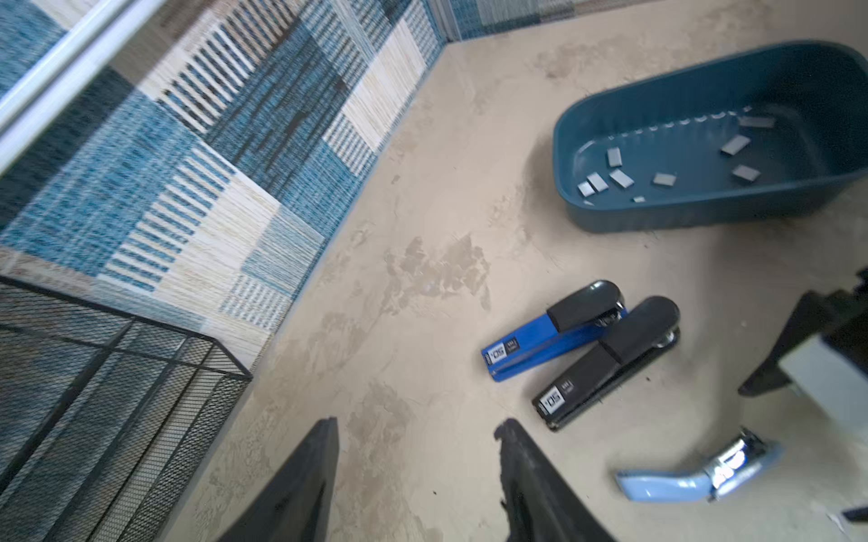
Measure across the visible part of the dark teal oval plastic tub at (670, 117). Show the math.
Real span ≈ 16.6 cm
Edges: (705, 63), (722, 222)
Span in the image = √((722 − 705)² + (222 − 63)²) = 160 px
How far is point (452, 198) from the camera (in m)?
0.498
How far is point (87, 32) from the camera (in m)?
0.310
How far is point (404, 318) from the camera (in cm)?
43.9
